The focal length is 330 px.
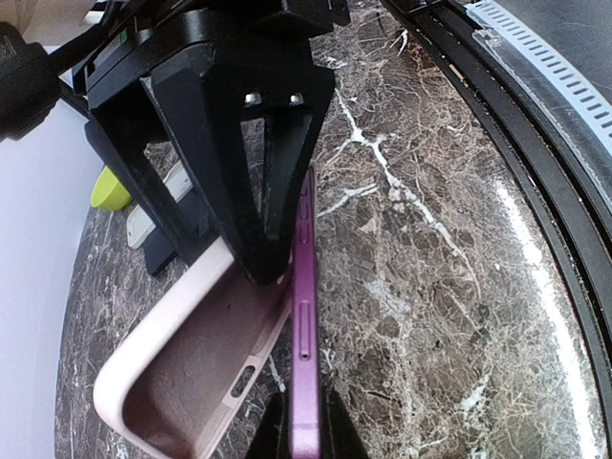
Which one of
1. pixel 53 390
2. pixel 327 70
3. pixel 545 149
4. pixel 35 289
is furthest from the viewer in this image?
pixel 35 289

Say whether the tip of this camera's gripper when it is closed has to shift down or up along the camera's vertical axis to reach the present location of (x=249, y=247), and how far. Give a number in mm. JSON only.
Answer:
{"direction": "up", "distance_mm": 49}

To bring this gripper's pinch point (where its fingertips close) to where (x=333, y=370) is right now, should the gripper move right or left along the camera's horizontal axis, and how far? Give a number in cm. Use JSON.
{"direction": "right", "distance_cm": 2.3}

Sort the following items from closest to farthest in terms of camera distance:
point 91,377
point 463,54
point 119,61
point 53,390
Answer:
1. point 119,61
2. point 463,54
3. point 91,377
4. point 53,390

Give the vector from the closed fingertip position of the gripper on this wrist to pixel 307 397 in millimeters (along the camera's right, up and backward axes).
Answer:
(0, 14, 21)

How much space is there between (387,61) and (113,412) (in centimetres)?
40.0

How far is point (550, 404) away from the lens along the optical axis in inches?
5.52

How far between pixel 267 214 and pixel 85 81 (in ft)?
0.305

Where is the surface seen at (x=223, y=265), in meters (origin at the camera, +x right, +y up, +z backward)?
(-0.025, -0.011, -0.106)

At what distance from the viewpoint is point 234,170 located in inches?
3.40

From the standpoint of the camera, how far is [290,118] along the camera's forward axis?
0.111 meters

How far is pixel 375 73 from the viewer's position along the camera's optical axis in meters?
0.343

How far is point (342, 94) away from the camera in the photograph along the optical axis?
0.355 metres

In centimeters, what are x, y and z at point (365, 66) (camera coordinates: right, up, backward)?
(8.2, 19.9, -35.8)

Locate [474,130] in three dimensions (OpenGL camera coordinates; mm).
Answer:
(154, 87, -248)

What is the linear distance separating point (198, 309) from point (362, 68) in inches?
14.07

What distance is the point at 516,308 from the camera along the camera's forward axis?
0.585 ft

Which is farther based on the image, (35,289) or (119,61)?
(35,289)

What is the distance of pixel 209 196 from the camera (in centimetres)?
9.1

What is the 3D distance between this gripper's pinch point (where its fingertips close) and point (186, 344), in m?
0.043

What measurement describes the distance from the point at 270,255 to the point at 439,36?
1.192ft

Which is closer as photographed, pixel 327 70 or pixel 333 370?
pixel 327 70

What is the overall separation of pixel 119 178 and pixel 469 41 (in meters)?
0.368

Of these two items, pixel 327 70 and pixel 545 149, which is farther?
pixel 545 149

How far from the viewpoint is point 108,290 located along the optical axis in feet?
1.440

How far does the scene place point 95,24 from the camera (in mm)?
73

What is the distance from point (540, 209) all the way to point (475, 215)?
0.052 metres
